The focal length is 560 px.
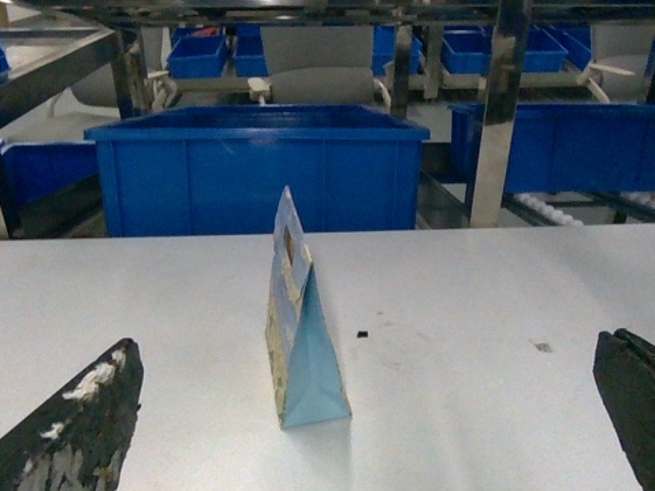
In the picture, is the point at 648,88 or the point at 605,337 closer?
the point at 605,337

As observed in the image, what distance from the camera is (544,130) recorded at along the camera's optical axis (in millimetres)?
1084

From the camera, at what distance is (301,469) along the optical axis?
394mm

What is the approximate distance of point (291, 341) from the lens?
0.40m

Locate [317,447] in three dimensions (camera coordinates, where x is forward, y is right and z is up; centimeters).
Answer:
(41.2, -0.7, -15.0)

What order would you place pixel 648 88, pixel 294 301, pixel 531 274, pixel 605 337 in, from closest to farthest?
pixel 605 337
pixel 294 301
pixel 531 274
pixel 648 88

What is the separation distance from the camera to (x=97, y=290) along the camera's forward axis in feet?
1.98

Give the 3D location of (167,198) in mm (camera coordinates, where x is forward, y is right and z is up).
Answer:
(768, -224, 66)

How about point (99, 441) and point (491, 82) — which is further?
point (491, 82)

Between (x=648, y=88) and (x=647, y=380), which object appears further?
(x=648, y=88)

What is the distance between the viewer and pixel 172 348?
51.7cm

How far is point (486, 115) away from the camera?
675 mm

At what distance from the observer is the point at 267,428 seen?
428 millimetres

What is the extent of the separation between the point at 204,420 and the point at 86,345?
6.41 inches

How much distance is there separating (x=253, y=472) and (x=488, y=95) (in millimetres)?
505

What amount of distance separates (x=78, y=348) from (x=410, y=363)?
12.17 inches

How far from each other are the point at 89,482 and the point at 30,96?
0.95m

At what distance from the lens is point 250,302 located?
23.00 inches

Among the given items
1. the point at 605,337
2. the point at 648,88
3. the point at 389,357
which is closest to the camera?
the point at 605,337

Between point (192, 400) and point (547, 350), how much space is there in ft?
1.06

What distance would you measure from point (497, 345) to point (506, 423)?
99 millimetres

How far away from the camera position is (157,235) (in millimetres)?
785

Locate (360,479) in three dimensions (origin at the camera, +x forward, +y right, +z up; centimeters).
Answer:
(38.8, 2.3, -16.4)
